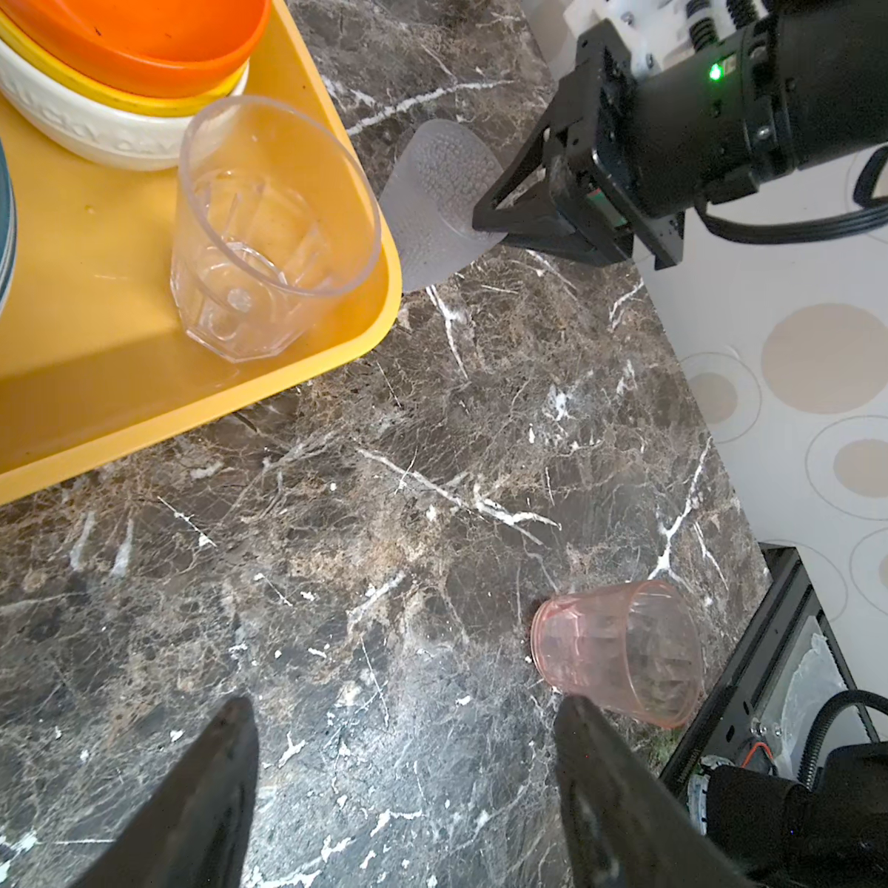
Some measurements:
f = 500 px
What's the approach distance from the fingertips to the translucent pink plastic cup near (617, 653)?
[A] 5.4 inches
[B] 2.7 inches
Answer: A
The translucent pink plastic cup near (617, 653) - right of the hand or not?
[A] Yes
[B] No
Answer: A
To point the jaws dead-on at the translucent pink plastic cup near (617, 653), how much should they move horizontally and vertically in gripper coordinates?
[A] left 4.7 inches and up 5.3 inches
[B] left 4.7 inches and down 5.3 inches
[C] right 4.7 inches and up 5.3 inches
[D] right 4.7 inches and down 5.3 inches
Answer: D
